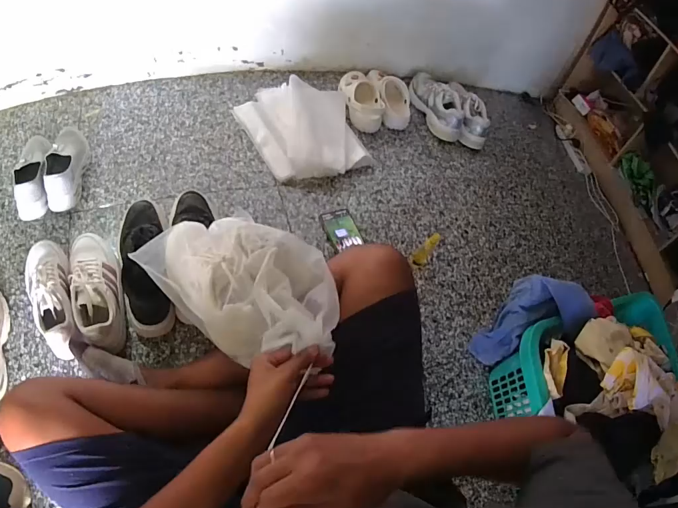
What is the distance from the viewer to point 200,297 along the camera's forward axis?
0.594 m

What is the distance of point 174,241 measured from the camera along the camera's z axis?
0.659 m

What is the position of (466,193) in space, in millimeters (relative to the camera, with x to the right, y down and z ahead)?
(377, -178, 1149)

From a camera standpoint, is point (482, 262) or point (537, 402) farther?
point (482, 262)

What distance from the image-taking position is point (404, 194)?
1.074 meters

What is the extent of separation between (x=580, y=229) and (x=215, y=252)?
1225 mm

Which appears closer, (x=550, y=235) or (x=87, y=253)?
(x=87, y=253)

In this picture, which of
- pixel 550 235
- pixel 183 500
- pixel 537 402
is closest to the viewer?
pixel 183 500

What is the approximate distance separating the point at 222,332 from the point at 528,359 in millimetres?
525

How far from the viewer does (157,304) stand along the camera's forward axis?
64.8 centimetres

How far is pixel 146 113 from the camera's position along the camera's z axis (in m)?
0.997

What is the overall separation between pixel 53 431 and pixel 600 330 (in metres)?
0.915

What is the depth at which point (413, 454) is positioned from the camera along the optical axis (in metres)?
0.315

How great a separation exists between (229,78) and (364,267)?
84.2 cm

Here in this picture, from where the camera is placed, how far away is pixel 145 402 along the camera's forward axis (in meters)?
0.471

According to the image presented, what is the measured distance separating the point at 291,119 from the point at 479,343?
70.4 cm

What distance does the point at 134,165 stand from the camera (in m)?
0.896

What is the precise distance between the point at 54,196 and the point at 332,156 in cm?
65.7

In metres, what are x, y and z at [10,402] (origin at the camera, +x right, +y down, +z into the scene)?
(-0.429, 0.192, 0.384)

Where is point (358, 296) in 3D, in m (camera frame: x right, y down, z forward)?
(0.030, 0.065, 0.629)

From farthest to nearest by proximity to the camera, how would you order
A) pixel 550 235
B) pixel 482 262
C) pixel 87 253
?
1. pixel 550 235
2. pixel 482 262
3. pixel 87 253

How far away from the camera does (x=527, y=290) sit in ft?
2.440

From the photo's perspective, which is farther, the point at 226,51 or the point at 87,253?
the point at 226,51
